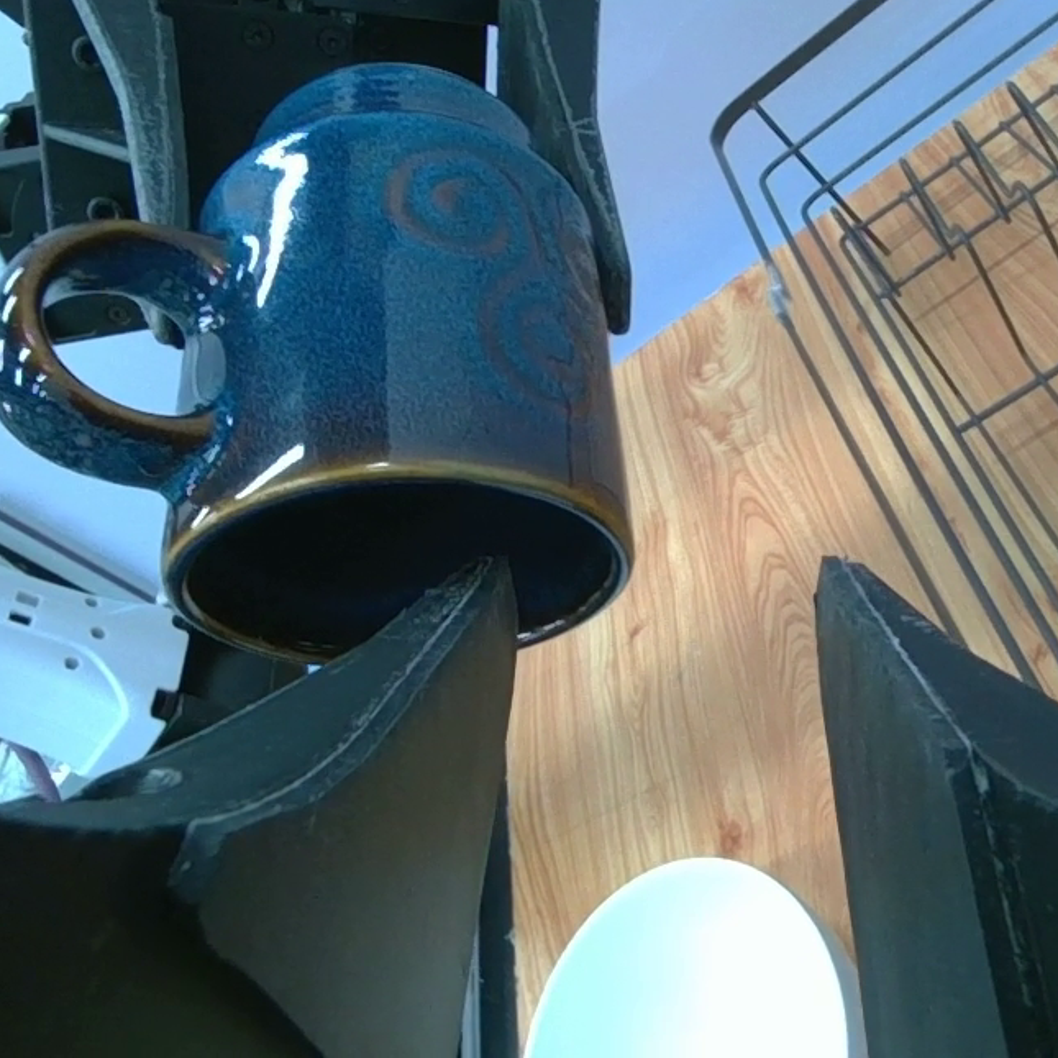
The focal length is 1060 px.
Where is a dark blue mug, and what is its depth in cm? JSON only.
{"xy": [391, 453], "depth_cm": 12.8}
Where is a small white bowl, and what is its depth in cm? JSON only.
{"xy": [704, 973], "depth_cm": 36.2}
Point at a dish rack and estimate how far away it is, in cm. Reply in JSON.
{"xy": [1040, 232], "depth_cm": 51.4}
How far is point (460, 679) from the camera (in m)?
0.115
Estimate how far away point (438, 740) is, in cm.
10.4
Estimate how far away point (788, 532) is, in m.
0.505
